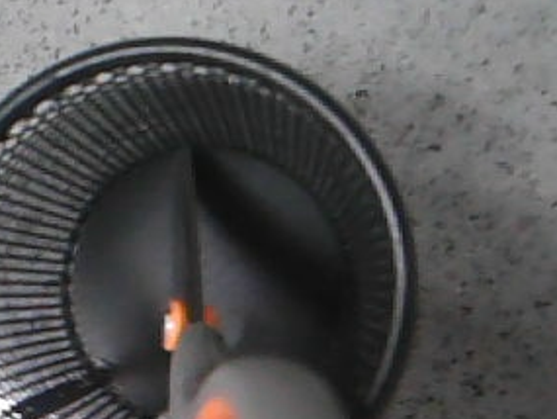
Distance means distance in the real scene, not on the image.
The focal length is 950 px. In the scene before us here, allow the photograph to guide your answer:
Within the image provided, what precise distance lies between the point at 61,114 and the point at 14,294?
0.139 feet

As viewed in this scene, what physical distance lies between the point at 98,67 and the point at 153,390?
0.082 m

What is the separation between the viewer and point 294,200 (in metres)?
0.248

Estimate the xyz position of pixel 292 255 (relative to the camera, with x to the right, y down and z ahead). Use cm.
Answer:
(0.4, 1.2, 24.7)

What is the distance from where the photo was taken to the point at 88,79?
198 millimetres

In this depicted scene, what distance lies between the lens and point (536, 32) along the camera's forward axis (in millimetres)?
272

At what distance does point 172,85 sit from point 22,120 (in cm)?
3.4

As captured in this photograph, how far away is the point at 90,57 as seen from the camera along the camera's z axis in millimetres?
193

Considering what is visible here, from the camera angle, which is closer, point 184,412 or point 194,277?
point 184,412

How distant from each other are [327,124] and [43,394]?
84 millimetres

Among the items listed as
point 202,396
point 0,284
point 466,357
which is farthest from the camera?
point 466,357

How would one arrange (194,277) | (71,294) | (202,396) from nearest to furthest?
1. (202,396)
2. (194,277)
3. (71,294)

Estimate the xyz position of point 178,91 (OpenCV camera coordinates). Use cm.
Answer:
(-2.2, -2.6, 21.4)

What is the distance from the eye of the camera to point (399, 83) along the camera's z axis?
0.889 ft

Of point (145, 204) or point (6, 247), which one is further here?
point (145, 204)

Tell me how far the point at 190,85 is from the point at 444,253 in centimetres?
9.3

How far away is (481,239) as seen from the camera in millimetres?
266

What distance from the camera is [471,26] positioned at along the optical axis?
27.3cm

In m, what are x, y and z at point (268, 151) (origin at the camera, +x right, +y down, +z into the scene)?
(-0.003, -0.014, 0.241)

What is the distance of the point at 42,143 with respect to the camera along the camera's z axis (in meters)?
0.208

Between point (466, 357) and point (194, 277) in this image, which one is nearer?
point (194, 277)

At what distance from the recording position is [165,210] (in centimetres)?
24.2

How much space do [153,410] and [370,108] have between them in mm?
103
